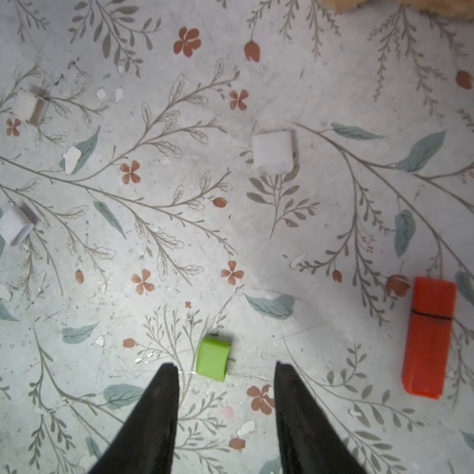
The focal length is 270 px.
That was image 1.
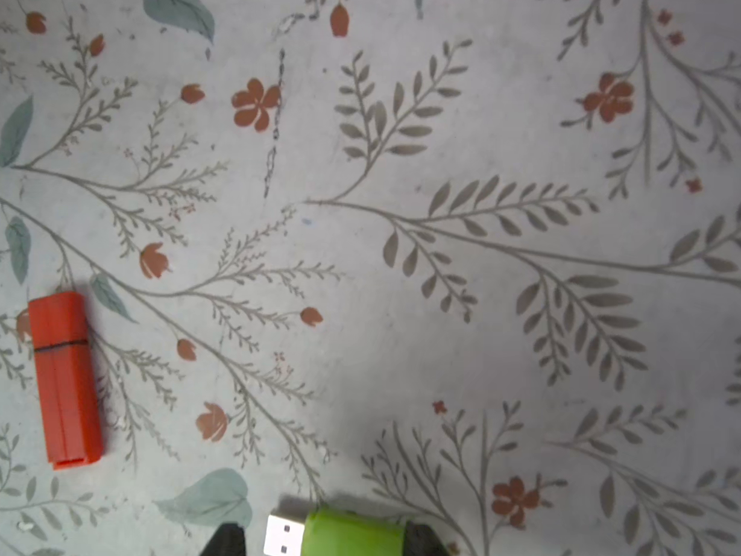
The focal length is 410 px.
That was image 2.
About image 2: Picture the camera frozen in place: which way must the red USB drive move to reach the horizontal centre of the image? Right.
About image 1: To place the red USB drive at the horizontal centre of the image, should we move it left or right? Left.
